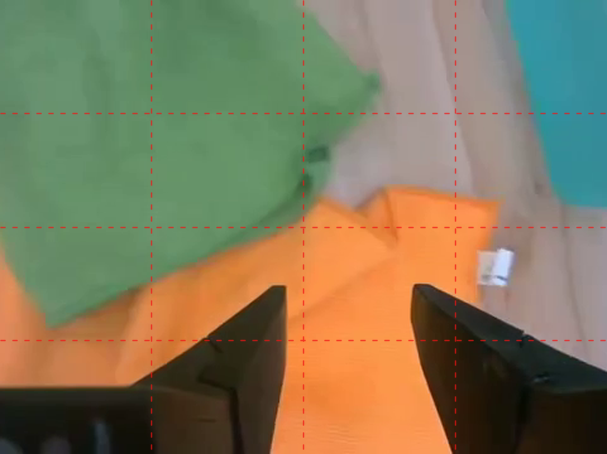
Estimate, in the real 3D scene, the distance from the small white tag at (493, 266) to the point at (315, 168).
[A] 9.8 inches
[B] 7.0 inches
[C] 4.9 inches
C
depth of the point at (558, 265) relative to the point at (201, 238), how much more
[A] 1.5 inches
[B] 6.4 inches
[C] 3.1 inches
A
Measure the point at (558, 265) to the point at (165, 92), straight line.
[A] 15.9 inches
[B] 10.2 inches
B
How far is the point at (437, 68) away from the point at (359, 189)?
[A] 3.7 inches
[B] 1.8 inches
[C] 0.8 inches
A
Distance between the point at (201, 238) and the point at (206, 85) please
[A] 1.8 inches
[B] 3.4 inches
B
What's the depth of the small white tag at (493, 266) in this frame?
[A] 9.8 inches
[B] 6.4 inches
A
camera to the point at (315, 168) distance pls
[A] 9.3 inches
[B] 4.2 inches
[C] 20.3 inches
A
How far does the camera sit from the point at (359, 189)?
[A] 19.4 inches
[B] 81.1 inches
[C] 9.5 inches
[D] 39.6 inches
C
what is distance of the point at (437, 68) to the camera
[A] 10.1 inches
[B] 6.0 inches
A
